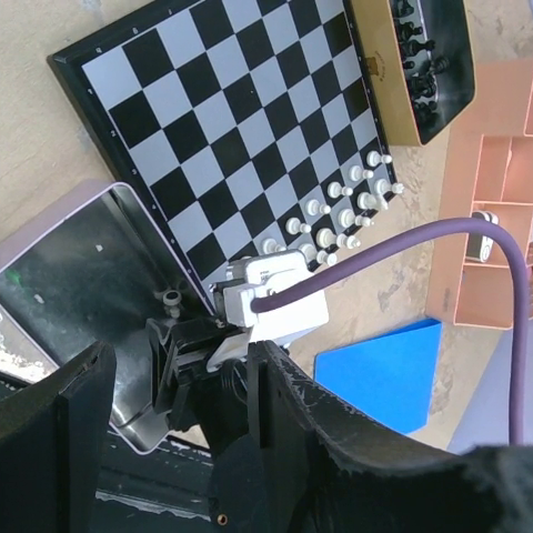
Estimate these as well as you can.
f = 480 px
the board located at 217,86 lateral side relative to the gripper ... Right
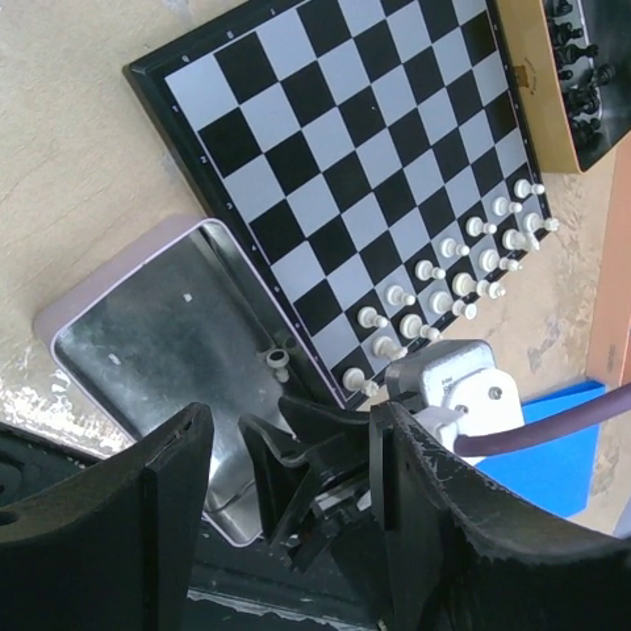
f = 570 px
the white pawn located at 371,321 lateral side relative to the gripper ... Right
